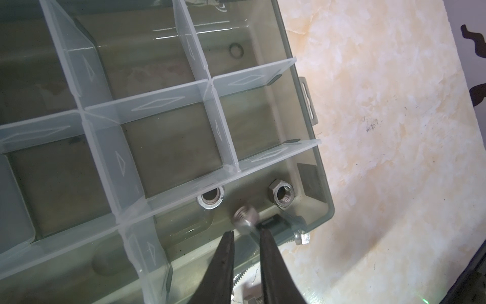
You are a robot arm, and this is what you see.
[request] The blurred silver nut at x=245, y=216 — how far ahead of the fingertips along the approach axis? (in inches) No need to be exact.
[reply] 2
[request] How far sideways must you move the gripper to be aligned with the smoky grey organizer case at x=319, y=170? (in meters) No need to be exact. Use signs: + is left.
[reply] -0.07
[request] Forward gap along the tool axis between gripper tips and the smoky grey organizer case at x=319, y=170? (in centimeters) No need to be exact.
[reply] 6
